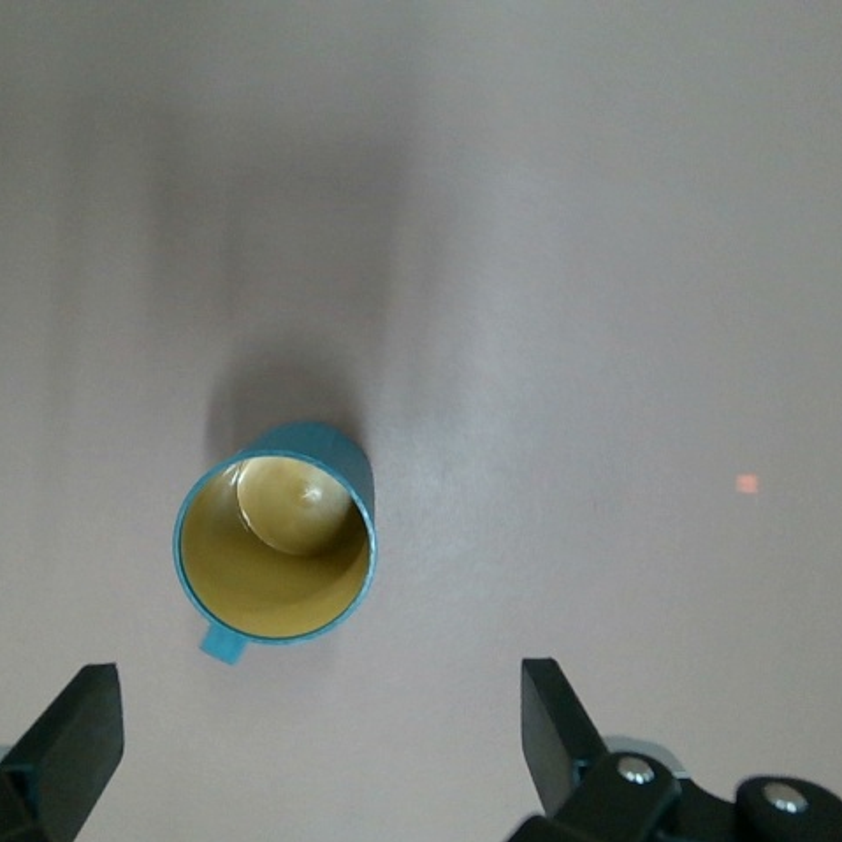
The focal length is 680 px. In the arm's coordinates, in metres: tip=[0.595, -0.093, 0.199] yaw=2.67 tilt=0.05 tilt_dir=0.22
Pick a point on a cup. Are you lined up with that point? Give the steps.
Cup: pixel (275, 544)
Where the gripper would land: (357, 482)
Error right in the image: about -0.043 m
Error up in the image: about -0.031 m
Image right, in the arm's axes = (cos(yaw), sin(yaw)) = (cos(2.67), sin(2.67)) = (-0.891, 0.454)
Image up, in the arm's axes = (-sin(yaw), cos(yaw)) = (-0.454, -0.891)
Move = error right * image right + error up * image up = -0.043 * (-0.891, 0.454) + (-0.031) * (-0.454, -0.891) = (0.052, 0.008) m
Target = tip + move = (0.595, -0.093) + (0.052, 0.008) = (0.647, -0.085) m
Distance to move = sqrt(0.052^2 + 0.008^2) = 0.053 m
Lined up (within 0.02 m)? 0.053 >= 0.02, so no
